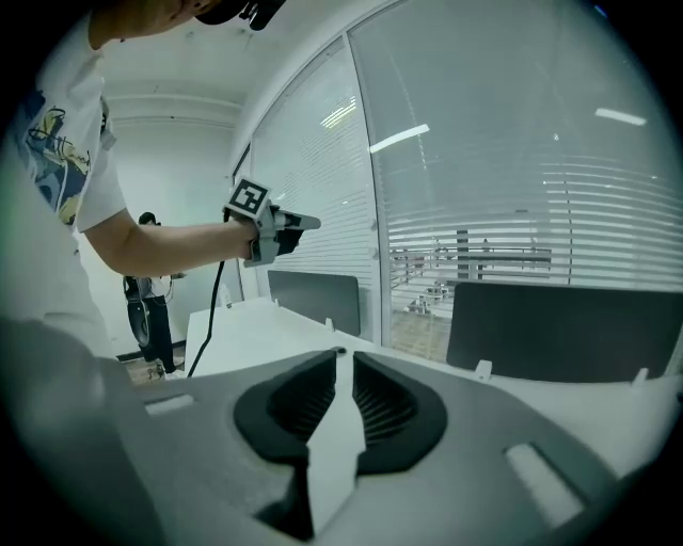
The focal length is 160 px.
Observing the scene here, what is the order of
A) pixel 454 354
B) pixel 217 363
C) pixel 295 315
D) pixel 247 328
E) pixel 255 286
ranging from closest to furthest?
pixel 454 354 < pixel 217 363 < pixel 247 328 < pixel 295 315 < pixel 255 286

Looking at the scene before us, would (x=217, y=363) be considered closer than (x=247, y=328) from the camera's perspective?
Yes

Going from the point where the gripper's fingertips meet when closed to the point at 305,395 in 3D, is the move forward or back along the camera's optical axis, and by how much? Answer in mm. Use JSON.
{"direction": "back", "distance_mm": 34}

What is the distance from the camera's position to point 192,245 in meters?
0.209

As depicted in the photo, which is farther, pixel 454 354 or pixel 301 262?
pixel 301 262

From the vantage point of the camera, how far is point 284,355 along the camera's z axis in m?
0.507

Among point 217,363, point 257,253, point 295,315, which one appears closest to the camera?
point 257,253

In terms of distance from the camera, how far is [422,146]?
1.182ft

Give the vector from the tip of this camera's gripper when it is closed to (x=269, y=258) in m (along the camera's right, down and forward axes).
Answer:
(-0.130, -0.078, 0.180)

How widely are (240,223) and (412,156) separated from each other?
0.475 meters

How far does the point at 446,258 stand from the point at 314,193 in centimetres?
58.4

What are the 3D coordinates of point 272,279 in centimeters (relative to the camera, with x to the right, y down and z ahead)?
(-46.3, 5.5, 102.1)

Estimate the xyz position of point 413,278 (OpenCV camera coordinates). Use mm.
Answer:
(204, 21, 439)

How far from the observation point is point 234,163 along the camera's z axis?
1.639 metres

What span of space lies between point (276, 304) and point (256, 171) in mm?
1094

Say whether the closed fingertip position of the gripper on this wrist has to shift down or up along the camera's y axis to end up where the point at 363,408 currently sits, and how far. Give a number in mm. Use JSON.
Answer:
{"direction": "down", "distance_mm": 35}

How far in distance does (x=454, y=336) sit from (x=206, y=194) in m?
2.800

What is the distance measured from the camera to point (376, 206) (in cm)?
47.6

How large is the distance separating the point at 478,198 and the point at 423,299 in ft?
0.978

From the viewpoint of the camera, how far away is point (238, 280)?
2.002 meters

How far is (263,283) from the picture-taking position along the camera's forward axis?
4.028ft

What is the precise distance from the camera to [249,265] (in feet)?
0.894

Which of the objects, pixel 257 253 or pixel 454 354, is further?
pixel 454 354

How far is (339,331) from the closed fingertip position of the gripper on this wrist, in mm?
561

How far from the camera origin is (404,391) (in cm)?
5.9

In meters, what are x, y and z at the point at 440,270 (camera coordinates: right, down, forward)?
(0.257, -0.004, 0.385)
